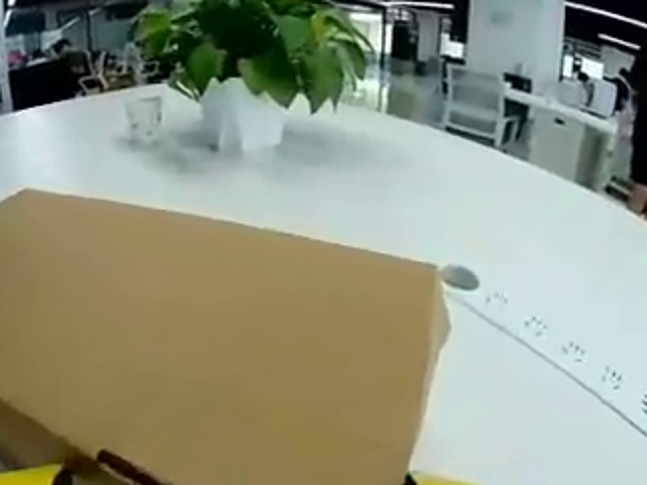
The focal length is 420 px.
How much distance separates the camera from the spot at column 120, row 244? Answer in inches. 7.4 in
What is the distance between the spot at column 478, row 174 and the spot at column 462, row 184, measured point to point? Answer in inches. 3.7 in
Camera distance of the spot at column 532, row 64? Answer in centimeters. 435.2 cm
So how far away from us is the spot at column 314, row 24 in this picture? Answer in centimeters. 56.9 cm
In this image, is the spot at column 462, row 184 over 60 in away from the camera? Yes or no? No
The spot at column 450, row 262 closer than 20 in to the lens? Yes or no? Yes
